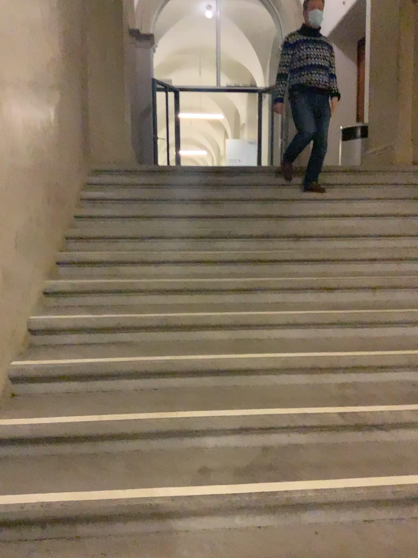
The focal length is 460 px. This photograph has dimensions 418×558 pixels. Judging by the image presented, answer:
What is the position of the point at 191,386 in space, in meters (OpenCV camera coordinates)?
(-0.08, 0.55, 2.24)

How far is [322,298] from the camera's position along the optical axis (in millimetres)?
2814

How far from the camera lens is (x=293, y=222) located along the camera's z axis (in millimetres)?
3652

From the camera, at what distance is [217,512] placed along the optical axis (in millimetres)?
1684

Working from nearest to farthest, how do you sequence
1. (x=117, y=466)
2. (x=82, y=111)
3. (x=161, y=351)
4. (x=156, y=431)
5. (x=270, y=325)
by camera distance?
(x=117, y=466) < (x=156, y=431) < (x=161, y=351) < (x=270, y=325) < (x=82, y=111)

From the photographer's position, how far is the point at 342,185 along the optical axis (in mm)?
4438

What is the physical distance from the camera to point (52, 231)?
302 centimetres

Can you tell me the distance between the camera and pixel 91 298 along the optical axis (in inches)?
110

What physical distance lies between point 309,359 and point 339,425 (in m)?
0.42

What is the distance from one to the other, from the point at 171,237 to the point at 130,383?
1460 mm

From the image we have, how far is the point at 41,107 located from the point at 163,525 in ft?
7.80

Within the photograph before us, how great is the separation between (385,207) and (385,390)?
2.15 meters

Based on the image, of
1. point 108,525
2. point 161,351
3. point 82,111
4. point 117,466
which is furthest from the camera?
point 82,111

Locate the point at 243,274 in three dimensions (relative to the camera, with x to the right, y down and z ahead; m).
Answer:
(0.24, 0.01, 3.05)

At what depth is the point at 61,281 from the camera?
2.91 metres

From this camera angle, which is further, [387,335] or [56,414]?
[387,335]

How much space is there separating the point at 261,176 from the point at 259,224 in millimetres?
1157

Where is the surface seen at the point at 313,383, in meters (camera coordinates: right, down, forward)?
(0.52, 0.54, 2.26)

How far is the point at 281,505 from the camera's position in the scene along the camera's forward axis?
1708mm

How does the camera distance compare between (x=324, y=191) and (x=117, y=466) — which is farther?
(x=324, y=191)

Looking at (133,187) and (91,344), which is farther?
(133,187)

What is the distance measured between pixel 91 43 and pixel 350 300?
3.38 m

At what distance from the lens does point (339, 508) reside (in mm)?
1751
